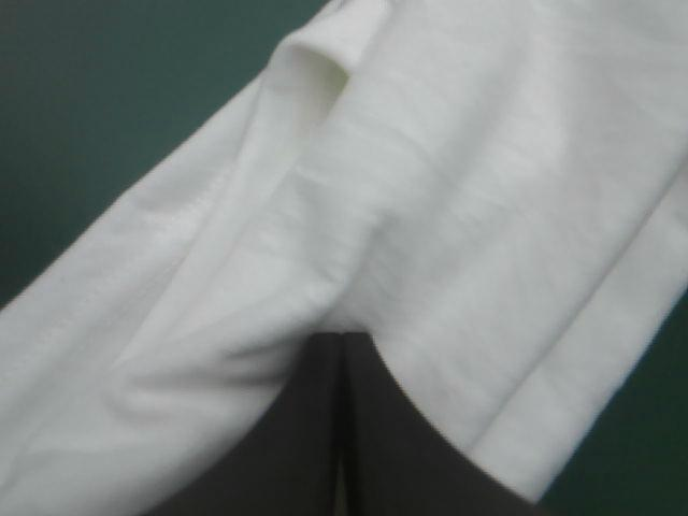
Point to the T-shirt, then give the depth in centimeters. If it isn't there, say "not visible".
(430, 192), 12.2 centimeters
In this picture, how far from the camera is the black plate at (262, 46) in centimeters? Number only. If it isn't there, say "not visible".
not visible
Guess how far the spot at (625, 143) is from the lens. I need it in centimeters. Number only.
13.5
